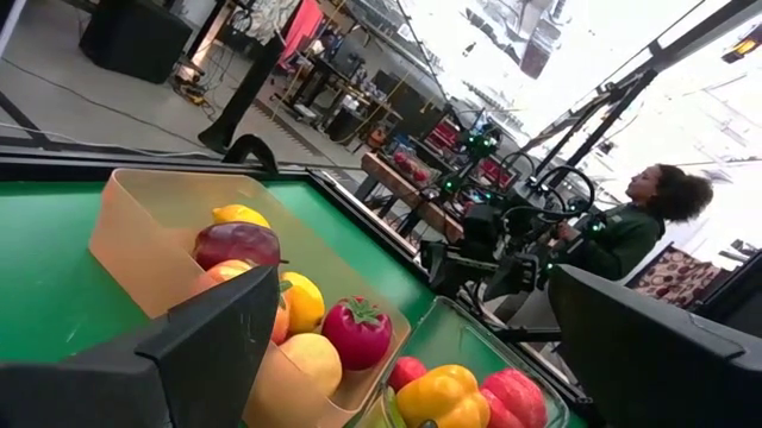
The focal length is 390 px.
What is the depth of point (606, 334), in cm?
8.3
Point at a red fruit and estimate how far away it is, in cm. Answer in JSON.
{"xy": [355, 326], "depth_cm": 35.2}
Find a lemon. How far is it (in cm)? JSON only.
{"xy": [303, 295], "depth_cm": 36.0}
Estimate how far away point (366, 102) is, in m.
5.15
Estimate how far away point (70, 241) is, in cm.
29.6
